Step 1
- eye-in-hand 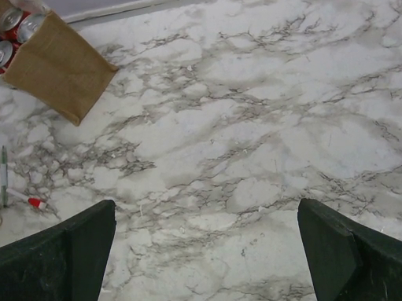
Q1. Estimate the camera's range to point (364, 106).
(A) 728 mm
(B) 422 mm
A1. (B)

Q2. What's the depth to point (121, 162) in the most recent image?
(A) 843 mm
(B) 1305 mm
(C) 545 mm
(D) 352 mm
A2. (C)

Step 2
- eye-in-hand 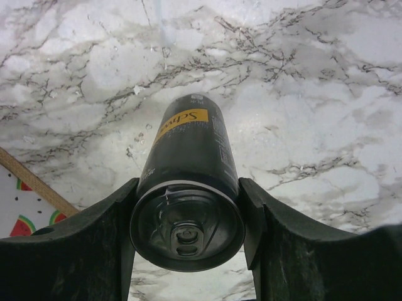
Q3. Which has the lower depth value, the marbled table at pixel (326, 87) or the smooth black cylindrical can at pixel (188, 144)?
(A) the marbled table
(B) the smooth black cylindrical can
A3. (B)

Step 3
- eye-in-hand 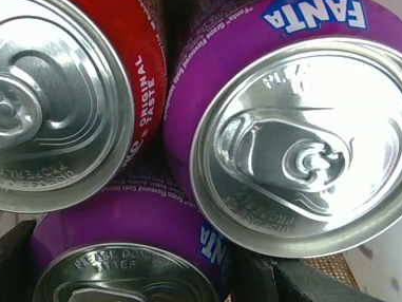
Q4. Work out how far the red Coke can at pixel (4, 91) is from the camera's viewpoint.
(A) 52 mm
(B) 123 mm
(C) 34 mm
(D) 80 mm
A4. (D)

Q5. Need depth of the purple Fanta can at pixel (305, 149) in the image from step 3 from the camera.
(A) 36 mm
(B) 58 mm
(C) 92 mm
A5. (C)

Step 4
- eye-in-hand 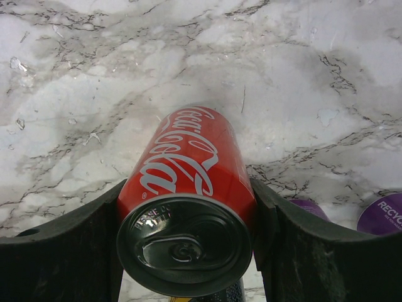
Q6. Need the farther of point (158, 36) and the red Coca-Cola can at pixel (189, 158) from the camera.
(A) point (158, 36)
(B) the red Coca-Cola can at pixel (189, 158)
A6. (A)

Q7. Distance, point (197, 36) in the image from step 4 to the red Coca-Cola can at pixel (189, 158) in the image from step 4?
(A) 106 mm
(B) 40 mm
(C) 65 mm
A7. (A)

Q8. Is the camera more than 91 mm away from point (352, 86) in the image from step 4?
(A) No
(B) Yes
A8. (B)

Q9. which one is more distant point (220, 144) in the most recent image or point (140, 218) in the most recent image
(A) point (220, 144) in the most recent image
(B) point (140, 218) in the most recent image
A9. (A)

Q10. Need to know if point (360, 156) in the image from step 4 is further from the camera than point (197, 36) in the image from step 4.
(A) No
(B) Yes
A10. (B)

